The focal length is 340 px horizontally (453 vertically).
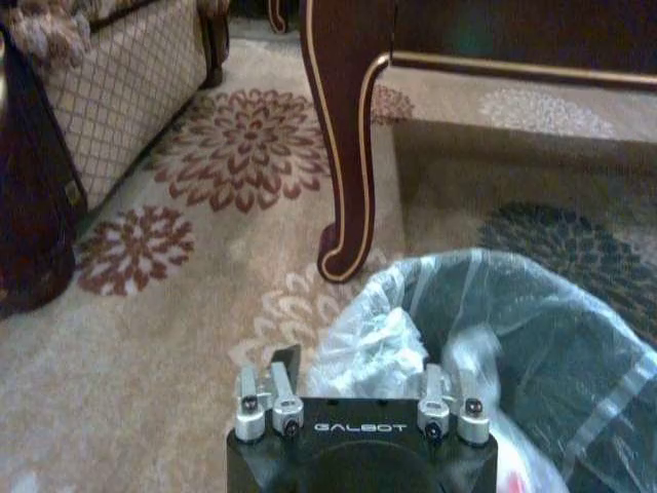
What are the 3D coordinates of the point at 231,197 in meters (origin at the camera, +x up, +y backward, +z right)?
(0.095, -0.806, -0.243)

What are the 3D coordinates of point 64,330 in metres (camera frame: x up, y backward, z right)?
(-0.099, -0.545, -0.441)

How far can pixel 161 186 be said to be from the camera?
81.7 cm

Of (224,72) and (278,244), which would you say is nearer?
(278,244)

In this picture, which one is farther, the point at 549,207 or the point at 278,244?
the point at 549,207

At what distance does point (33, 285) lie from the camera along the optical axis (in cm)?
53.7

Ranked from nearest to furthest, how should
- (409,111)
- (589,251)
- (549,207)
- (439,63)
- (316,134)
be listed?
(439,63), (589,251), (549,207), (316,134), (409,111)

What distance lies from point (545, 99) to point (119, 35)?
141.0cm

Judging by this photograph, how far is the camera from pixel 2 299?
51.4 centimetres

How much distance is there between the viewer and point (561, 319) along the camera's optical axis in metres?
0.269

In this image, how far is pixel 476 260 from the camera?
0.285 m

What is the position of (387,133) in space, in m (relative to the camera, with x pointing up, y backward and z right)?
(0.274, -1.044, 0.173)

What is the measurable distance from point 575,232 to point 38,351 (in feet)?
3.542

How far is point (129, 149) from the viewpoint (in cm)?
76.1

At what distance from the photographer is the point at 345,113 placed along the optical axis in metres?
0.489

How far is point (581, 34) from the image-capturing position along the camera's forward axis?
417 millimetres

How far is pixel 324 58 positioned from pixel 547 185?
2.473ft

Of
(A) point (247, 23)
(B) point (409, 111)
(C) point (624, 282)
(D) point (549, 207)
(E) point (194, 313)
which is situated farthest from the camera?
(A) point (247, 23)

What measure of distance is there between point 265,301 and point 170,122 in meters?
0.655

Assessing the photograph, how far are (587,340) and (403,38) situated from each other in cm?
33.3

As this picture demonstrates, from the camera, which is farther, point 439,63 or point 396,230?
point 396,230

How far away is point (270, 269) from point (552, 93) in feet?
4.274

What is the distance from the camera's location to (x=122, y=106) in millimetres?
723
